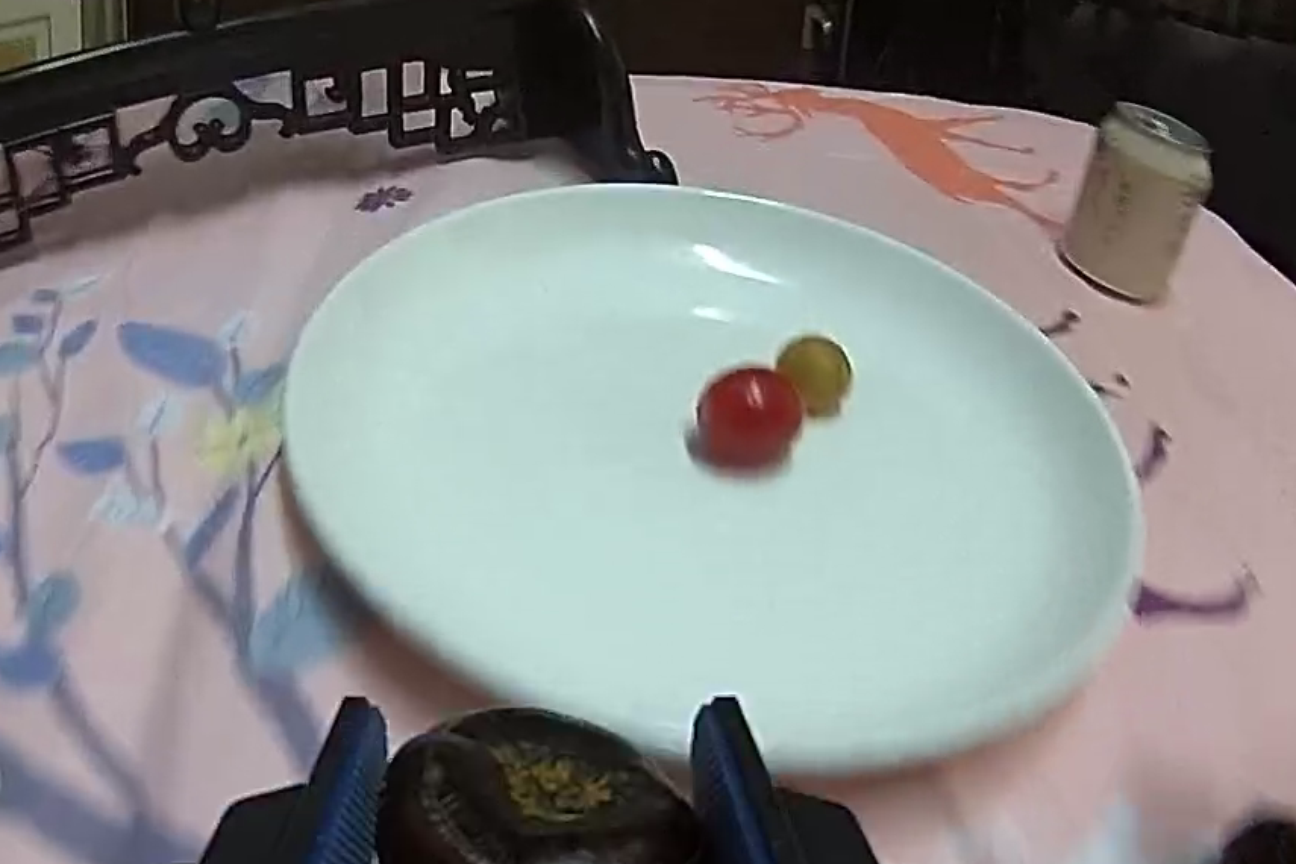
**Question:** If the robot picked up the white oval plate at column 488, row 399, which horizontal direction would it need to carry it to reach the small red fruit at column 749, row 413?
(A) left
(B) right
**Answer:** (B)

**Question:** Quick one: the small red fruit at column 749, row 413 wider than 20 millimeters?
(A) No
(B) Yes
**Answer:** (B)

